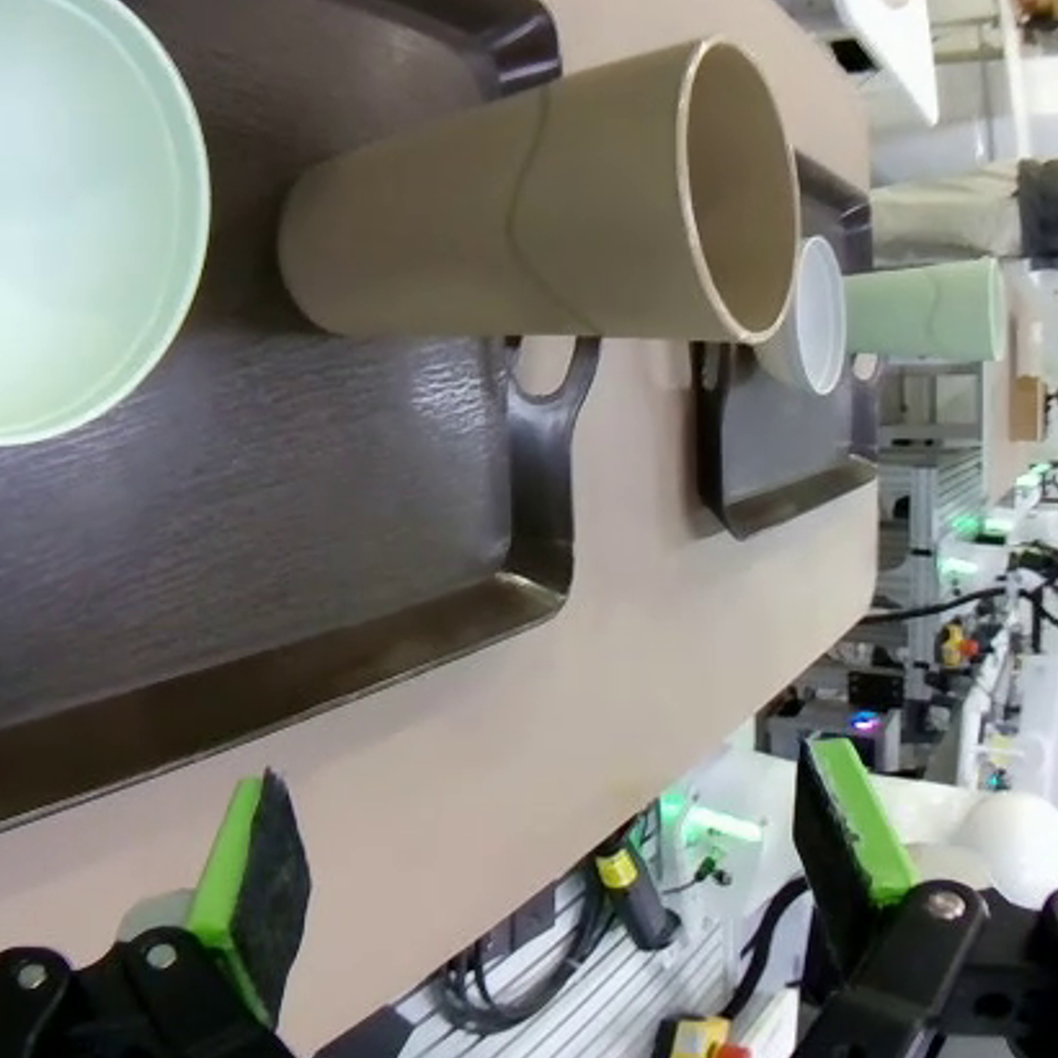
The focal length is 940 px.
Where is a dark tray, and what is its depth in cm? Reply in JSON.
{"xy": [310, 517], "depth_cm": 32.7}
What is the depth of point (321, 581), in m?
0.331
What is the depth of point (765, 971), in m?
1.064
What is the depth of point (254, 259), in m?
0.299
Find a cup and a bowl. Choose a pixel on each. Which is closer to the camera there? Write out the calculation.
Cup: pixel (620, 202), depth ≈ 22.5 cm
Bowl: pixel (803, 352), depth ≈ 62.2 cm
Depths: 22.5 < 62.2
Closer to the camera: cup
